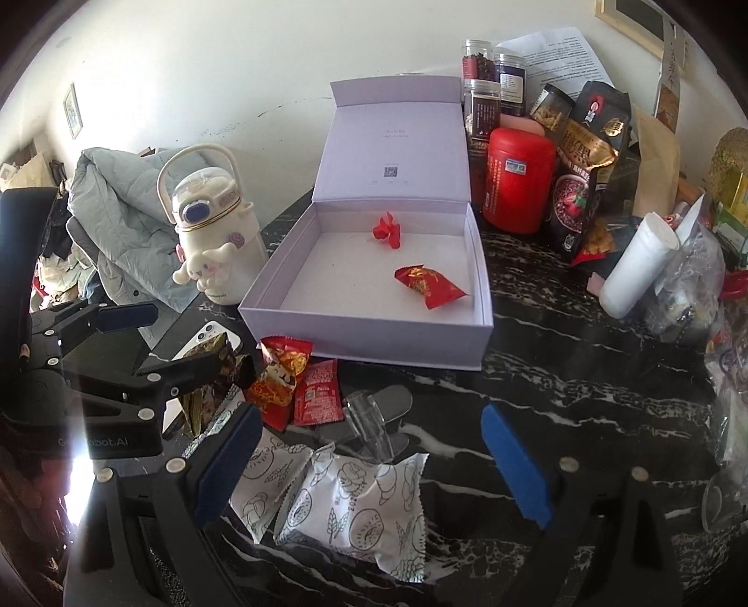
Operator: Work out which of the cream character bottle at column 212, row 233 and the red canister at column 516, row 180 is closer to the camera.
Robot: the cream character bottle
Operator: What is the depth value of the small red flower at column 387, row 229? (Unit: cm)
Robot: approximately 37.0 cm
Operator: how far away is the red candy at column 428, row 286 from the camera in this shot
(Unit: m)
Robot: approximately 0.282 m
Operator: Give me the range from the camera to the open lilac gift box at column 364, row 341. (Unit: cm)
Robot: approximately 24.7 cm
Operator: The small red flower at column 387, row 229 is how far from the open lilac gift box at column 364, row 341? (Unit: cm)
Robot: approximately 19.0 cm
